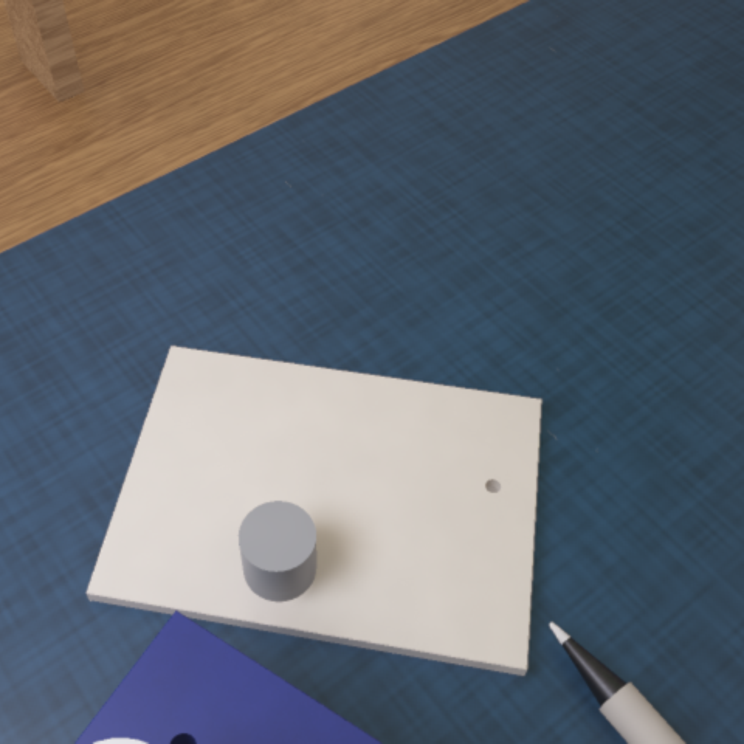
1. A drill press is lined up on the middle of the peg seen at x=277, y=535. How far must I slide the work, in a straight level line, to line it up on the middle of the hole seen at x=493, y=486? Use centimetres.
Around 11.3 cm
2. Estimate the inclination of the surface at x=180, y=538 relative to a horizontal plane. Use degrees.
Around 0 deg
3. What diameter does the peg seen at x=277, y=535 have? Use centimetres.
Around 3.5 cm
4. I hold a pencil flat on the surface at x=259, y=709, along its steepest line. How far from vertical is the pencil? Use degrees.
Around 90 deg
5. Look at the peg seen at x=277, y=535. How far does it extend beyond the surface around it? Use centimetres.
Around 3.3 cm
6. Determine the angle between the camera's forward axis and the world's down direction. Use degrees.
Around 36 deg
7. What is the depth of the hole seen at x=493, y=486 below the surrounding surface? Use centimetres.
Around 0.7 cm
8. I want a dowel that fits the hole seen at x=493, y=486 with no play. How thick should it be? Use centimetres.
Around 0.8 cm
